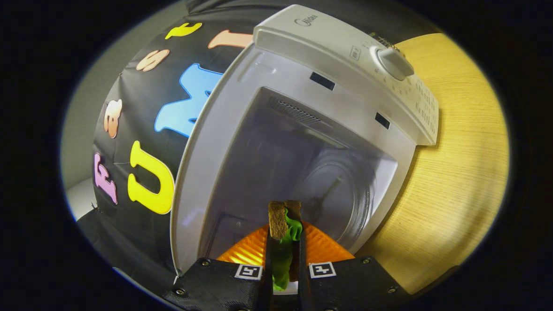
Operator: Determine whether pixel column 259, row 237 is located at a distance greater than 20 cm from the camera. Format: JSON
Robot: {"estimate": false}
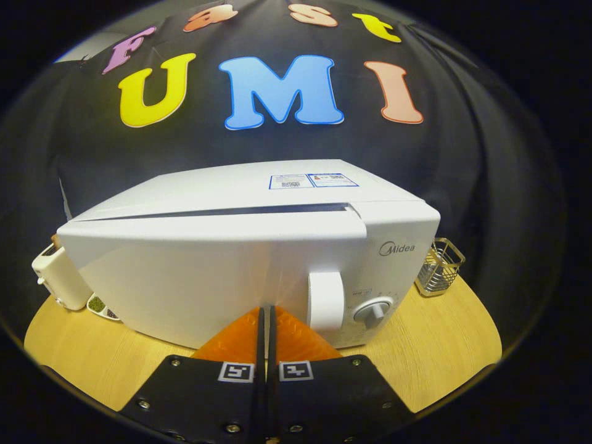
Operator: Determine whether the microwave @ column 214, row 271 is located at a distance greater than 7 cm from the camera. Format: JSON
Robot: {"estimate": true}
